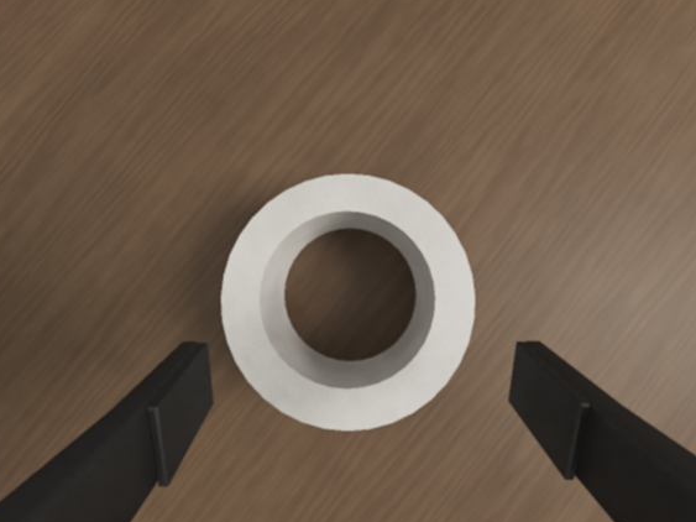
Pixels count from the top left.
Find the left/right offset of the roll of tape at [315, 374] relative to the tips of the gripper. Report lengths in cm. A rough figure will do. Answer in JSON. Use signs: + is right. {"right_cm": -2}
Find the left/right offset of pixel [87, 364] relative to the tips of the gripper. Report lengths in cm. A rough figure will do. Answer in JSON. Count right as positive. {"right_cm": -15}
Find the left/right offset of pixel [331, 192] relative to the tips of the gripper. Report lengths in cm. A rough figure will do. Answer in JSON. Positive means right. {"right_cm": -1}
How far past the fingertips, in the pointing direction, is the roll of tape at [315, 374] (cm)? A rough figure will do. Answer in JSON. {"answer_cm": 5}
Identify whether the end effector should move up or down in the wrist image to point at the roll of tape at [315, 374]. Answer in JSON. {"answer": "down"}
